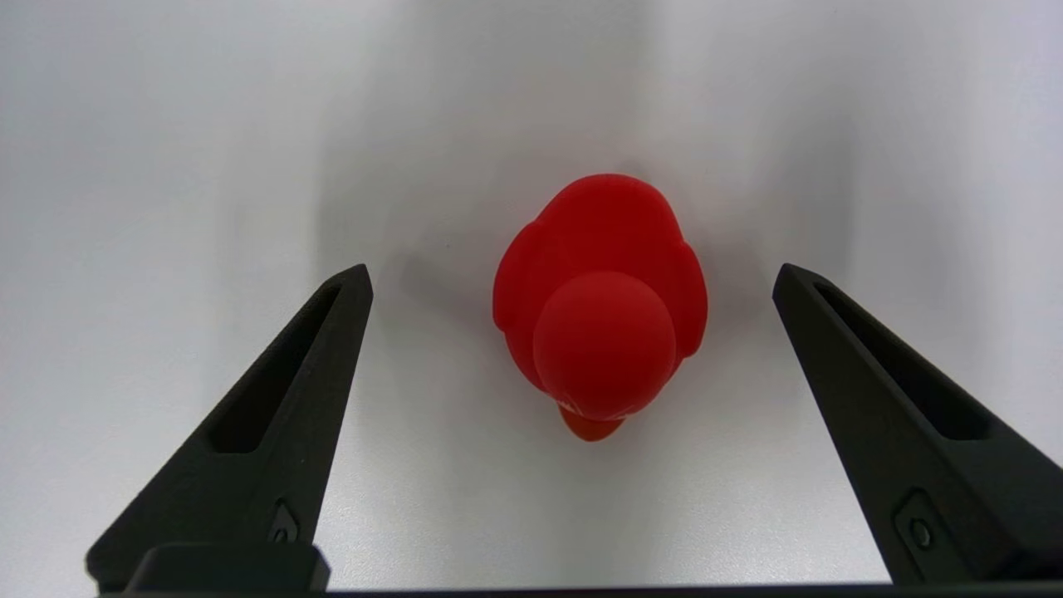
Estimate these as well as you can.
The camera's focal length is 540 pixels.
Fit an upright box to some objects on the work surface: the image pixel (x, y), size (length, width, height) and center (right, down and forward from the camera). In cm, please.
- red rubber duck: [600, 299]; [4.5, 4.2, 3.6]; [1.5, -0.1, 11.7] cm

